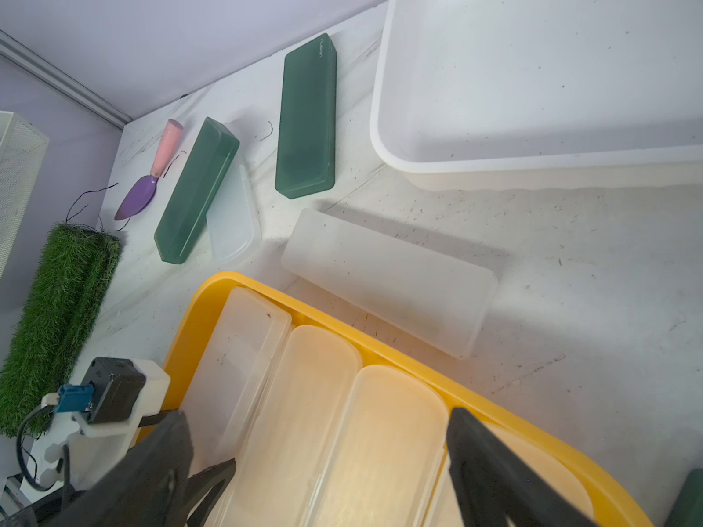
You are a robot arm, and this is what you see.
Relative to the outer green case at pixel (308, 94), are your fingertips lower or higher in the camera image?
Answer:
Lower.
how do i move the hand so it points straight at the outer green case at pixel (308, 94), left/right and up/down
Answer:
Left by 1.0 centimetres and up by 9.3 centimetres.
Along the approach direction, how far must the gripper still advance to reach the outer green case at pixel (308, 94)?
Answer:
34.9 centimetres.
